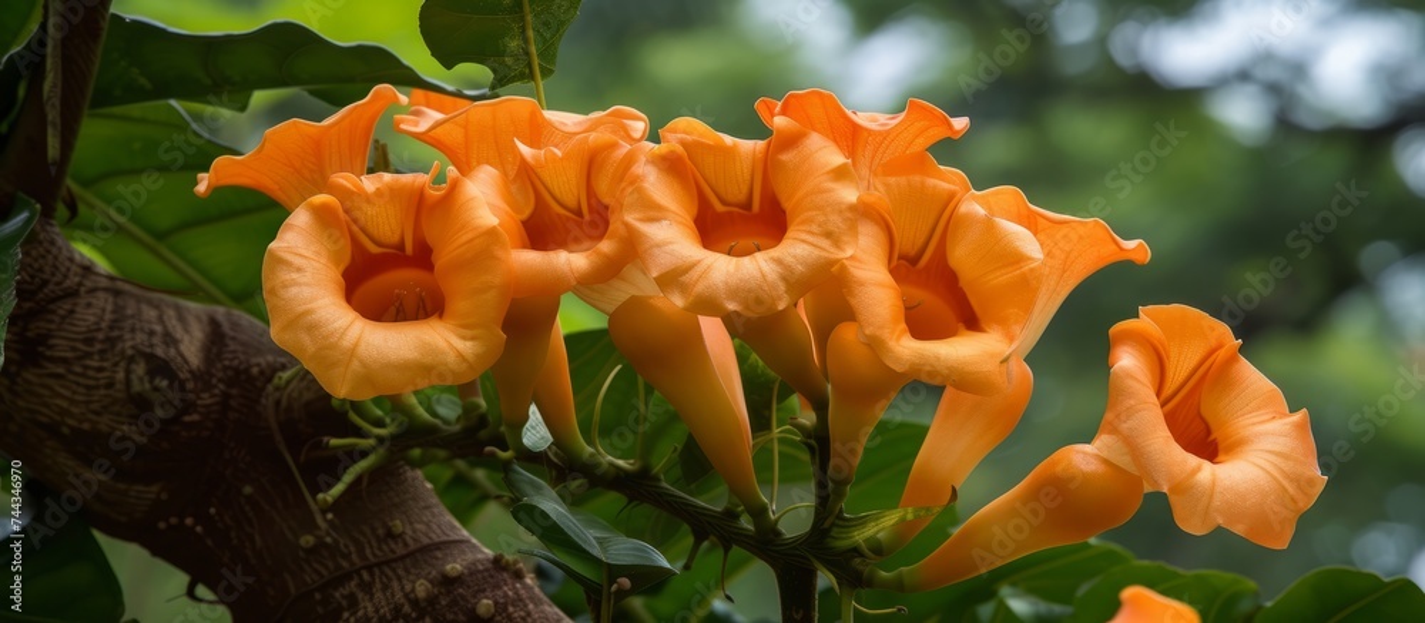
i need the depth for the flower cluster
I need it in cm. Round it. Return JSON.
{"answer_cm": 37}

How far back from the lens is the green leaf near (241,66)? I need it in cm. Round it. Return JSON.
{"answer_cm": 53}

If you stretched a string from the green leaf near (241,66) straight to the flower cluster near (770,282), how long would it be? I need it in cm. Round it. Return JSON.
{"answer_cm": 22}

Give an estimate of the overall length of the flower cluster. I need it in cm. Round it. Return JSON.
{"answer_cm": 22}

